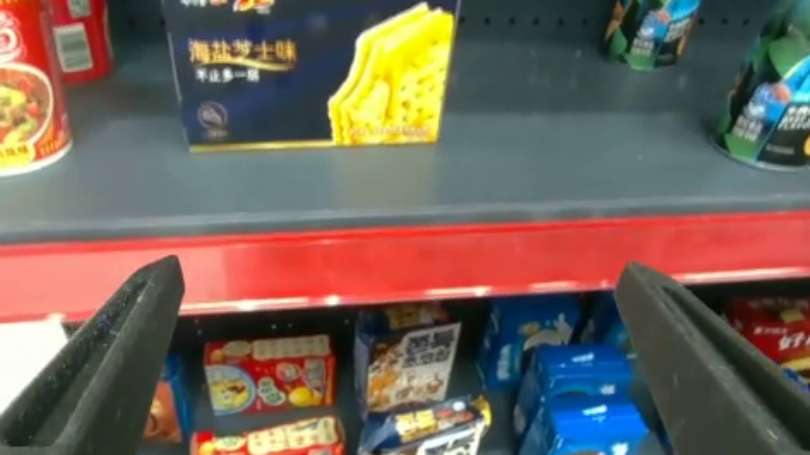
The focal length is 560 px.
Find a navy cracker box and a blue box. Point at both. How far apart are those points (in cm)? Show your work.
Navy cracker box: pixel (312, 70), depth ~ 31.4 cm
Blue box: pixel (533, 320), depth ~ 66.9 cm
Gap in the image plane ~ 28.1 cm
Depth gap = 66.9 - 31.4 = 35.5 cm
Straight-line distance = sqrt(gap in the image plane**2 + depth gap**2) = sqrt(28.1**2 + 35.5**2) = 45.3 cm
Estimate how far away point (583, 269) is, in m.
0.31
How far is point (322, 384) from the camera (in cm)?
67.3
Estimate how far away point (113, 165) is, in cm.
31.8
